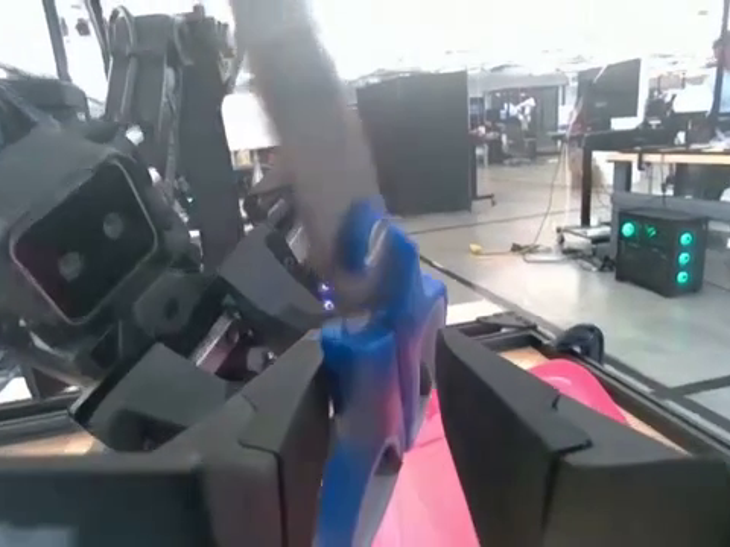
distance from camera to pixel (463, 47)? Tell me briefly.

Pixel (463, 47) has a depth from the camera of 186.3 inches.

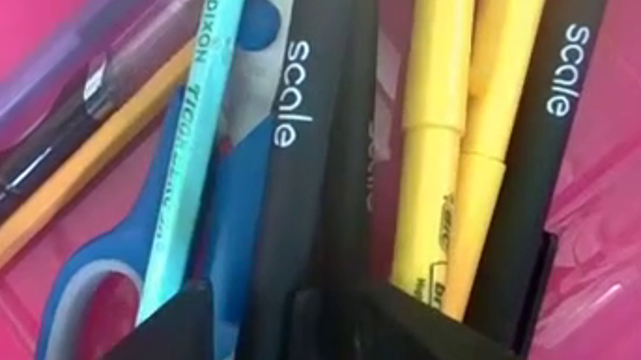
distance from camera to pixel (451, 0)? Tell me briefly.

Pixel (451, 0) has a depth from the camera of 4.1 inches.

